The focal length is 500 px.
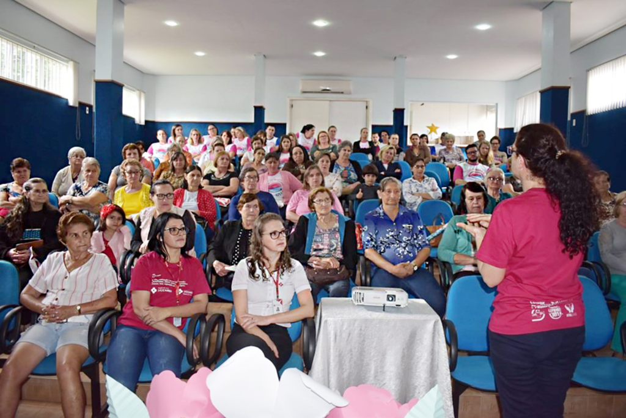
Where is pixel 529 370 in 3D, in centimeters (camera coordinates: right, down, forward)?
(66, 49, 154)

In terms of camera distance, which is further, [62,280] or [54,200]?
[54,200]

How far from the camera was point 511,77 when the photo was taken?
506 inches

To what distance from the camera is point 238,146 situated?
9.09 m

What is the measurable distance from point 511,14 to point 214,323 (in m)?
7.00

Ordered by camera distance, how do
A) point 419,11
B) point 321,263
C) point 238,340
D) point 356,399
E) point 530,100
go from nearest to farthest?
point 356,399 → point 238,340 → point 321,263 → point 419,11 → point 530,100

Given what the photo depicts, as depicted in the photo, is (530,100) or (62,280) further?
(530,100)

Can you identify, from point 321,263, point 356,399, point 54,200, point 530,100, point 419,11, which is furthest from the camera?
point 530,100

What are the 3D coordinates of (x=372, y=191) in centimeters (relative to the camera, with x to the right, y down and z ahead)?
(66, -19, 559)

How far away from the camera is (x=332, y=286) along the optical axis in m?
3.32

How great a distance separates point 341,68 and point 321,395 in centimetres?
1234

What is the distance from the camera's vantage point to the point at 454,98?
13.4 m

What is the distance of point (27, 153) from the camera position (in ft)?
26.9

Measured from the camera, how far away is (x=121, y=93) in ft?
23.6

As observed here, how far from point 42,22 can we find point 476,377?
8.80 m

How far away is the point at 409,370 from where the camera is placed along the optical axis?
2252 mm

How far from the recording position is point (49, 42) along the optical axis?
855 cm

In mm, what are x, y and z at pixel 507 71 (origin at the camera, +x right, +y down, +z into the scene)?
(4656, -3307, 12039)

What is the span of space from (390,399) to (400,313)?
182 cm

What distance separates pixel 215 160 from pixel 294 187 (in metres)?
0.95

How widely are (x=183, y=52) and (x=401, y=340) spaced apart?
986 cm

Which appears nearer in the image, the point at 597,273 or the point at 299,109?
the point at 597,273

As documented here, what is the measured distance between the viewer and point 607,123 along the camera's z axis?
861 centimetres
